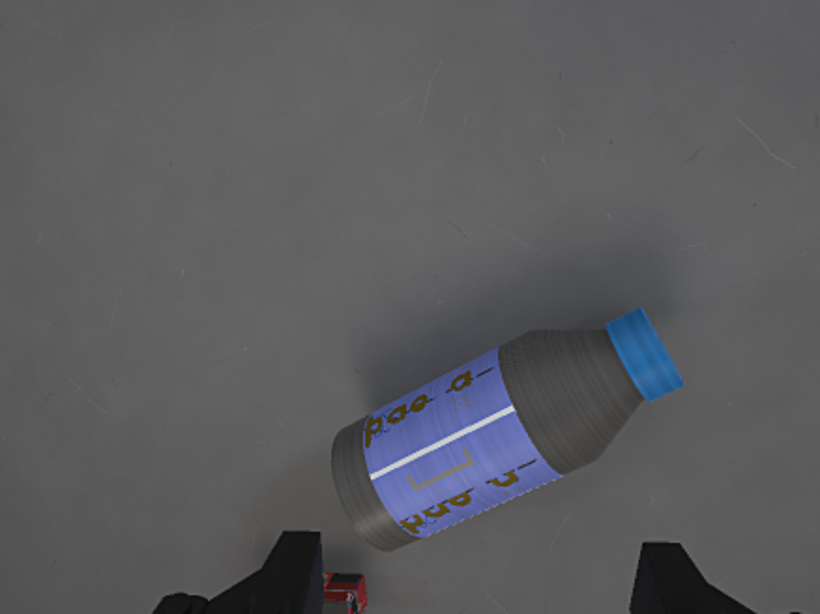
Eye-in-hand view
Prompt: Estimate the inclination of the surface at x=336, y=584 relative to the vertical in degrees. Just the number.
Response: 0

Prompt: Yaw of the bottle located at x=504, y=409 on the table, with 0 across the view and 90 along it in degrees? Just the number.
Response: 32

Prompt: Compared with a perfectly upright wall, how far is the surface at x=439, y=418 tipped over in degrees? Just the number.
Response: 46

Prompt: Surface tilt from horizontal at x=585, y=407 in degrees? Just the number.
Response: 26

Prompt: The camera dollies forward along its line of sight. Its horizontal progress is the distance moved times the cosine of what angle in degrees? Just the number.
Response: 70

